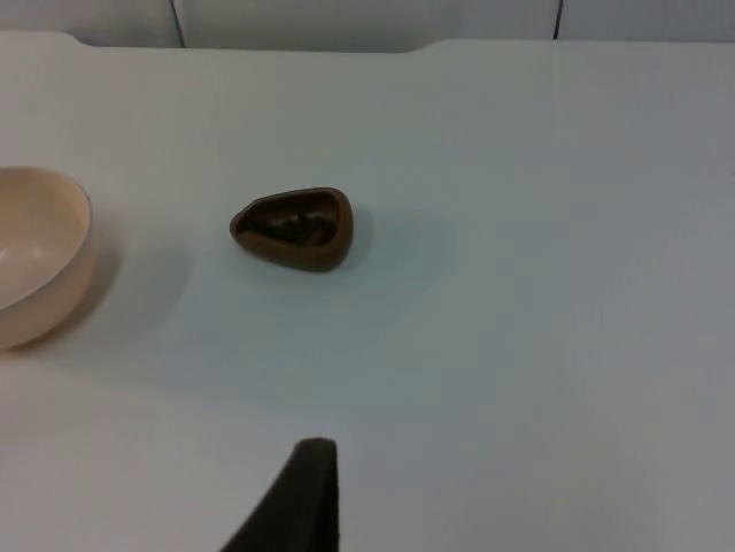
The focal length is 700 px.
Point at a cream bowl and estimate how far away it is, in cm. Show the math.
Location: (37, 260)
Edge pixels: (49, 170), (49, 331)
Span in the image = 331 − 170 = 161 px
True span ≈ 11.9 cm
Depth = focal length × true span ÷ span in the image = 700 × 11.9 ÷ 161 = 51.7 cm
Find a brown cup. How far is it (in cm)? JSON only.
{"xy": [293, 228], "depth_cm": 54.9}
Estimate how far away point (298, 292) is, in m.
0.518
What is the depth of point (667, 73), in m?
0.674
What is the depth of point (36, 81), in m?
0.717
